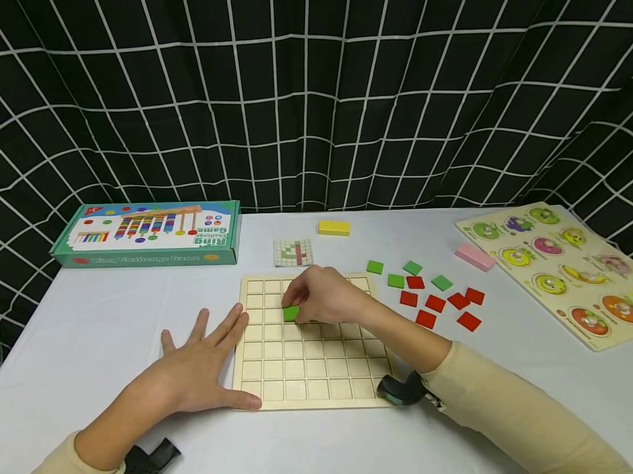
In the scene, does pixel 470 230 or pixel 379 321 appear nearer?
pixel 379 321

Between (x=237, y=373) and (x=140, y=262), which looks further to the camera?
(x=140, y=262)

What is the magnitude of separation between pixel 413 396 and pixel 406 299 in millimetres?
176

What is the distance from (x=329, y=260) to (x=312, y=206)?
0.570 ft

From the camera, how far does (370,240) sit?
609 mm

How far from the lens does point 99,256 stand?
1.652ft

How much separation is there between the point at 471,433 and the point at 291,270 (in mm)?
335

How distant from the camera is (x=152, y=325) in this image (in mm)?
454

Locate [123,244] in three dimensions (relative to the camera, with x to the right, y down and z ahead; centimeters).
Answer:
(-33.2, 1.4, 50.8)

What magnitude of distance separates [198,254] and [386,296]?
0.324 metres

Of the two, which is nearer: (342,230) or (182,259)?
(182,259)

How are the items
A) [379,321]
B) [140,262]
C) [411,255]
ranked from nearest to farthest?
[379,321]
[140,262]
[411,255]

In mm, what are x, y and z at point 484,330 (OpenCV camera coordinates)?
(246, 153, 494)

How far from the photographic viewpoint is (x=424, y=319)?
1.635 feet

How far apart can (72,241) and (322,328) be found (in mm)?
457

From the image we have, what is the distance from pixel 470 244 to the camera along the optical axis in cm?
61.2

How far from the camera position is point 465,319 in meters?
0.505

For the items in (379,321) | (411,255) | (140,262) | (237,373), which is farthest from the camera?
(411,255)

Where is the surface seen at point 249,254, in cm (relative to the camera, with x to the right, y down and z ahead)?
(-12.3, 3.6, 57.0)

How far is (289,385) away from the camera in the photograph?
0.412 metres

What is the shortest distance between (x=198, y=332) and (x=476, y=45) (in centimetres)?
59.3

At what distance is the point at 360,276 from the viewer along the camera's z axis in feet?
1.789

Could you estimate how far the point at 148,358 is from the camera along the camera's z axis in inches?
16.93
